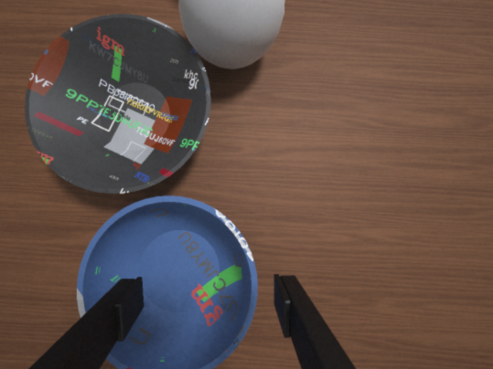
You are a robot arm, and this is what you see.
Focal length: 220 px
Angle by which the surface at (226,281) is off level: 36°
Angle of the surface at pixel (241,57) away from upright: 1°
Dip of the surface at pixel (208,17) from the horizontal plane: 51°
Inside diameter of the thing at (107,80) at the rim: 11.4 cm
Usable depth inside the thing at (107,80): 2.5 cm
